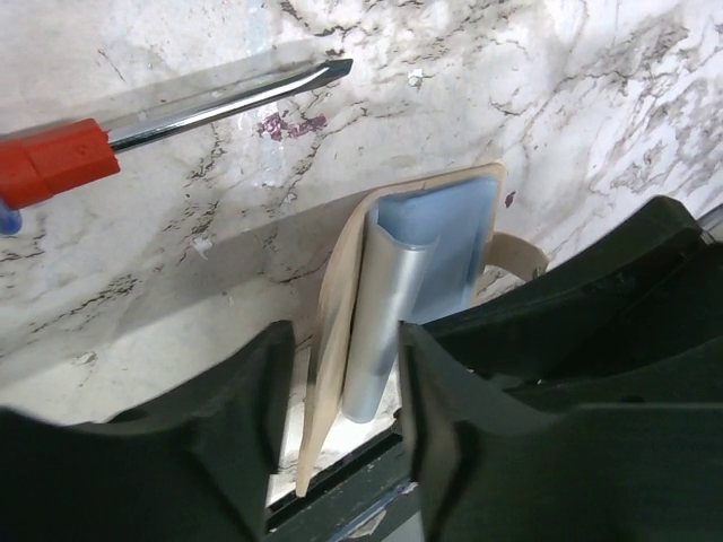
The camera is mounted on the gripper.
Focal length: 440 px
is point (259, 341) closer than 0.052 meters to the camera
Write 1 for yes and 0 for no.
0
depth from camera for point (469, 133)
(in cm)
20
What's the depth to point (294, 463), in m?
0.25
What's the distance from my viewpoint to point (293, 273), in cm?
18
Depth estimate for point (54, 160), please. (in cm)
10
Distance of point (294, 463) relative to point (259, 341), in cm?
15
